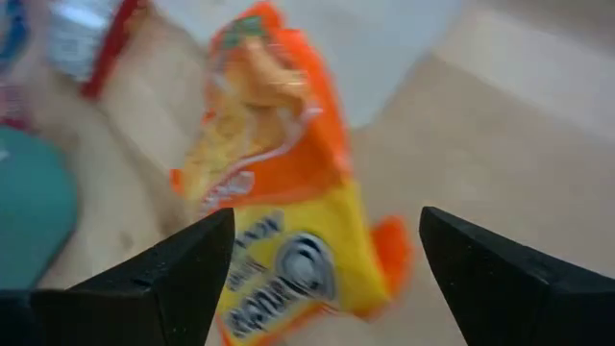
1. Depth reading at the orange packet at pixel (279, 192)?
4.5 inches
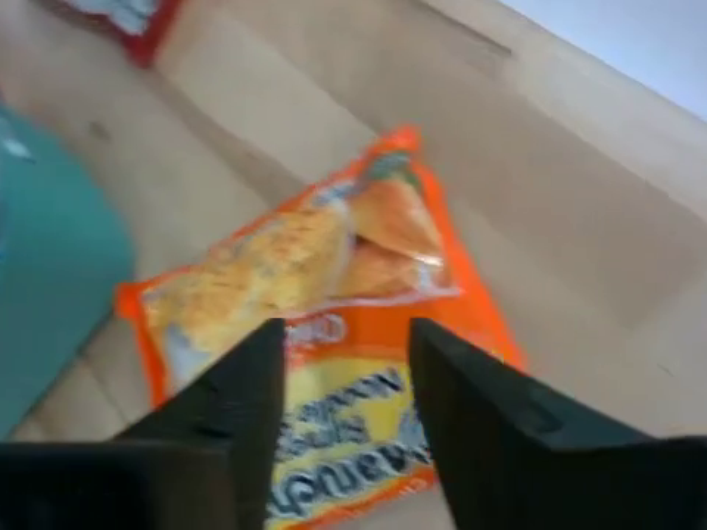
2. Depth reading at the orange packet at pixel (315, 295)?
6.6 inches
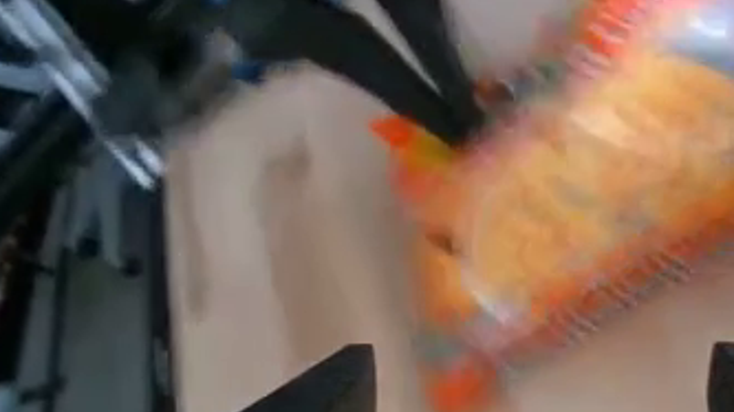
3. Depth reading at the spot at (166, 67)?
10.0 inches
